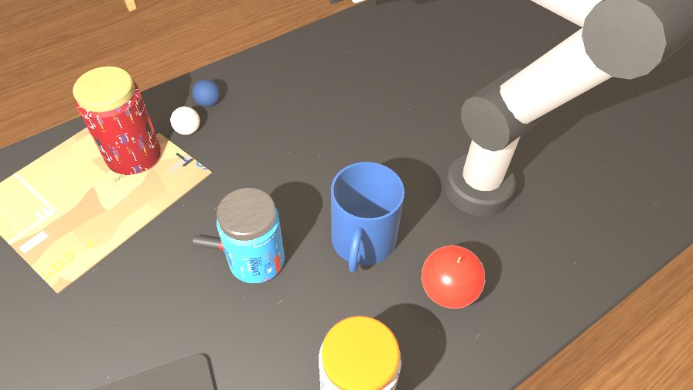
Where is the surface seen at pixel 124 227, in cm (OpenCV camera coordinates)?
(-30.0, 4.4, 73.8)

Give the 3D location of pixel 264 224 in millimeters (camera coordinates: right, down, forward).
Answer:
(-92, 32, 610)

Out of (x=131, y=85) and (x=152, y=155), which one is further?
(x=152, y=155)

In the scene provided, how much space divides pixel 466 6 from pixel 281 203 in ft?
1.888

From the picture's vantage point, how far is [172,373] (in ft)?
2.021

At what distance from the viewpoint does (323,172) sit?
0.805 metres

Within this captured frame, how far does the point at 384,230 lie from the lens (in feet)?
2.150

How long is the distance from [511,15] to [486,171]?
18.62 inches

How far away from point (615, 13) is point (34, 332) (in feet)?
2.296

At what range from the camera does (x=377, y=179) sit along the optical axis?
702 mm

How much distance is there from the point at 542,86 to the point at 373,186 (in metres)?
0.246

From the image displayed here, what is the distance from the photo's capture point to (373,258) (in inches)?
27.64

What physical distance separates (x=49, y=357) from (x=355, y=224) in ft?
1.269

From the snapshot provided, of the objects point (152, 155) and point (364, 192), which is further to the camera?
point (152, 155)

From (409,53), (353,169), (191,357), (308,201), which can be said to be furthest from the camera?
(409,53)

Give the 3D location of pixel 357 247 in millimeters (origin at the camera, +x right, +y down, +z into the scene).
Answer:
(13, 60, 631)

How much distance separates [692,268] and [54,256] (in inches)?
72.62

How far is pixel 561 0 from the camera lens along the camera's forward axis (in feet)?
1.715

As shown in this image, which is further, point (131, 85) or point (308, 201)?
point (308, 201)

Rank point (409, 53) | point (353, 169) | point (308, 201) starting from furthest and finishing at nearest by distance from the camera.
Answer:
point (409, 53) → point (308, 201) → point (353, 169)

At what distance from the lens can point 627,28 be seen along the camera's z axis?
44.8 centimetres

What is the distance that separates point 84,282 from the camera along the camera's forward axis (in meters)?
0.691

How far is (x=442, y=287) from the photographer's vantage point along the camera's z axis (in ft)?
2.078
